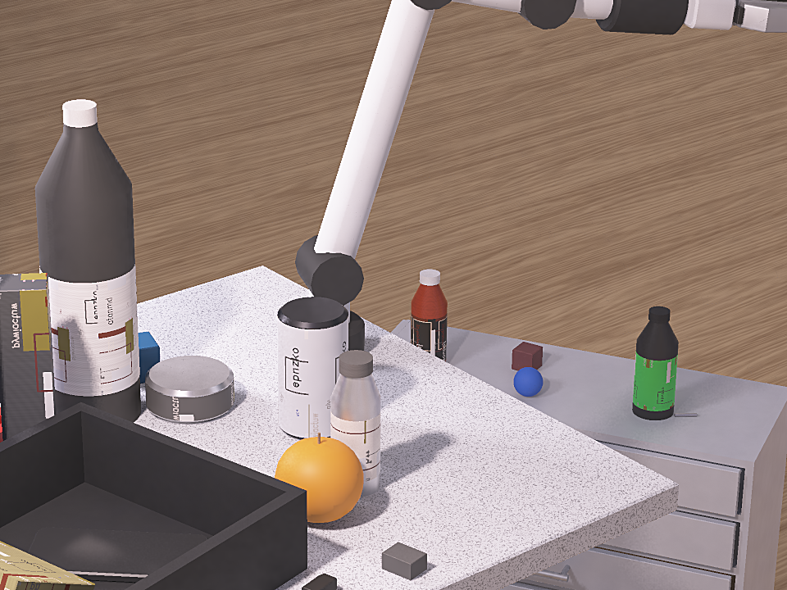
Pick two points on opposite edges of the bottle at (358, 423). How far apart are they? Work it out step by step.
Physical span ~ 4.3 cm
Edge pixels: (331, 423), (379, 423)
Span in pixels = 379 - 331 = 48 px
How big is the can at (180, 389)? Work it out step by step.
Physical span ~ 8.4 cm
Edge pixels: (145, 389), (234, 389)
Span in pixels = 234 - 145 = 89 px
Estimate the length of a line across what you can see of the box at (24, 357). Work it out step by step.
Physical span ~ 13.9 cm
Edge pixels: (20, 274), (29, 427)
Span in pixels = sqrt((29 - 20)**2 + (427 - 274)**2) = 153 px
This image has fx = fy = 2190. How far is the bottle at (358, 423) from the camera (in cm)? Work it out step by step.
Distance = focal length * physical span / span in pixels = 2190 * 4.3 / 48 = 196.2 cm
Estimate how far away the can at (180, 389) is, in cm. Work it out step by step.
Distance = focal length * physical span / span in pixels = 2190 * 8.4 / 89 = 206.7 cm
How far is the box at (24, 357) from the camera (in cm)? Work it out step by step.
Distance = focal length * physical span / span in pixels = 2190 * 13.9 / 153 = 199.0 cm
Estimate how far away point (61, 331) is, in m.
2.018
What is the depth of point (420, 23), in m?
2.090
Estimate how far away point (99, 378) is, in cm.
203.4
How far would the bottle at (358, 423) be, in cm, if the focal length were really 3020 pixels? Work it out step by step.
Distance = focal length * physical span / span in pixels = 3020 * 4.3 / 48 = 270.5 cm
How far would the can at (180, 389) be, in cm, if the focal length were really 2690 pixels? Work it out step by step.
Distance = focal length * physical span / span in pixels = 2690 * 8.4 / 89 = 253.9 cm
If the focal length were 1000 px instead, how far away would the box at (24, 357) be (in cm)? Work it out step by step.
Distance = focal length * physical span / span in pixels = 1000 * 13.9 / 153 = 90.8 cm
